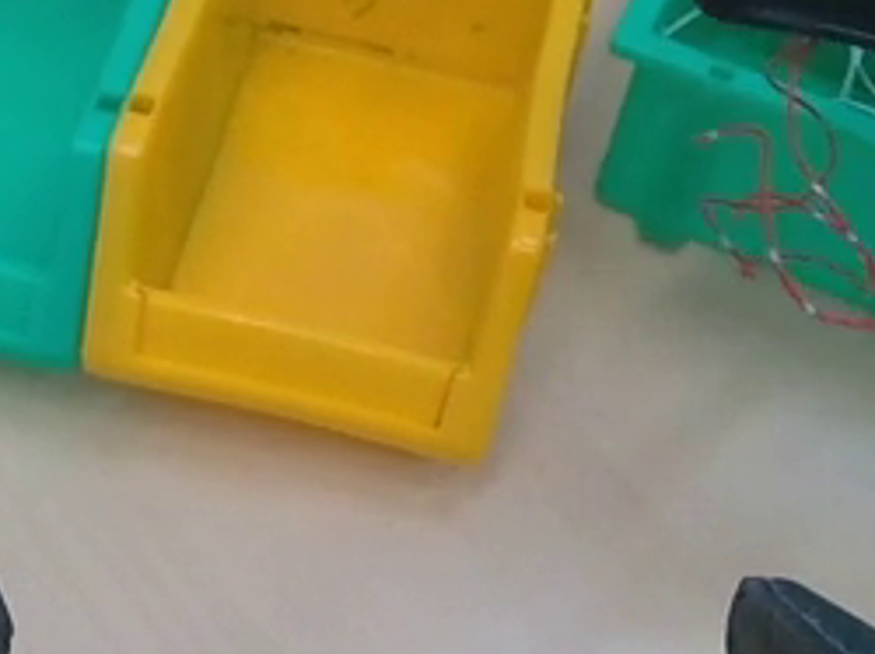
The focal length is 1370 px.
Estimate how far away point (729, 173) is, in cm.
44.0
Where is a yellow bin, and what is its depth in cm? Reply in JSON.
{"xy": [327, 225], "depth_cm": 46.0}
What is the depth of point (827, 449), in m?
0.444
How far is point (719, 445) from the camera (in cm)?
44.0
